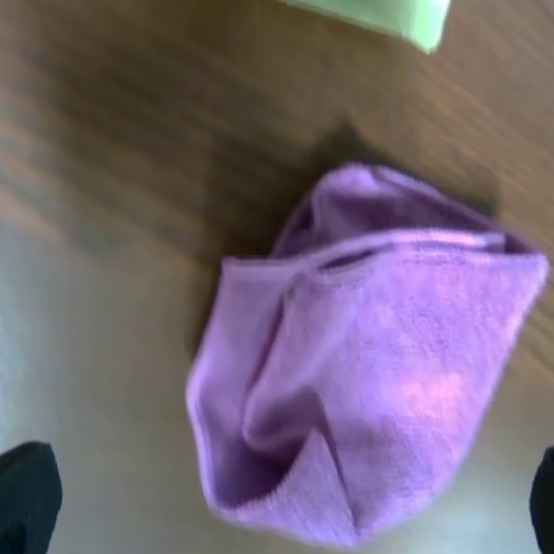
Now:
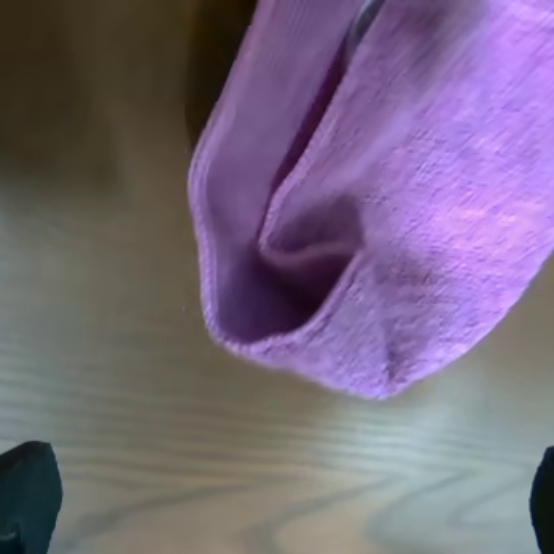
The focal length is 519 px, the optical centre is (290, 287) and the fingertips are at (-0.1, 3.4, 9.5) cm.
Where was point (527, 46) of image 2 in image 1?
[419, 275]
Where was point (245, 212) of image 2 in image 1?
[231, 411]
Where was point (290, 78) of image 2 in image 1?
[243, 336]
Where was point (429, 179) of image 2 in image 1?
[366, 368]
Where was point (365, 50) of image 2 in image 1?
[291, 310]
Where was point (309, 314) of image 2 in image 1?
[283, 482]
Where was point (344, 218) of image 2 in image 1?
[303, 406]
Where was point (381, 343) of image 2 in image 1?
[342, 498]
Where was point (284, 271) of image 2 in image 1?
[262, 451]
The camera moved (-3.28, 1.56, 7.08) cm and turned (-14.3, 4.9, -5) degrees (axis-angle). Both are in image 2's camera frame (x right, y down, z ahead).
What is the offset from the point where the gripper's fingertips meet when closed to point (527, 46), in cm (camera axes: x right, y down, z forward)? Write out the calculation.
In image 1: (419, 275)
Lens distortion: small
Without the rotation = (419, 275) rotated by (14.3, -4.9, 5) degrees = (383, 153)
Parallax in x = 383 - 527 = -144 px
Pixels from centre = 383 - 290 = 93 px
Depth = (focal length * move right - pixels from centre * move ahead) / parallax = (519 * (-3.28) - 93 * 7.08) / (-144) = (-1702.32 - 658.44) / (-144) = -2360.76 / (-144) = 16.4 cm
Right of the camera = (x - centre x) * depth / focal length = (527 - 290) * 16.4 / 519 = 7.5 cm
Down from the camera = (y - centre y) * depth / focal length = (46 - 287) * 16.4 / 519 = -7.6 cm
From the fingertips = (right, down, depth) - fingertips = (7.5, -7.6, 16.4) - (-0.1, 3.4, 9.5) = (7.6, -11.0, 6.9) cm
If I closed now, would that point be between the fingertips? no
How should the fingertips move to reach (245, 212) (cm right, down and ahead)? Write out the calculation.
In image 1: (231, 411)
Lens distortion: small
Without the rotation = (231, 411) rotated by (14.3, -4.9, 5) degrees = (183, 273)
Parallax in x = 183 - 245 = -62 px
Pixels from centre = 183 - 290 = -107 px
Depth = (focal length * move right - pixels from centre * move ahead) / parallax = (519 * (-3.28) - (-107) * 7.08) / (-62) = (-1702.32 - (-757.56)) / (-62) = -944.76 / (-62) = 15.2 cm
Right of the camera = (x - centre x) * depth / focal length = (245 - 290) * 15.2 / 519 = -1.3 cm
Down from the camera = (y - centre y) * depth / focal length = (212 - 287) * 15.2 / 519 = -2.2 cm
From the fingertips = (right, down, depth) - fingertips = (-1.3, -2.2, 15.2) - (-0.1, 3.4, 9.5) = (-1.2, -5.6, 5.7) cm
If I closed now, would that point be between the fingertips? no
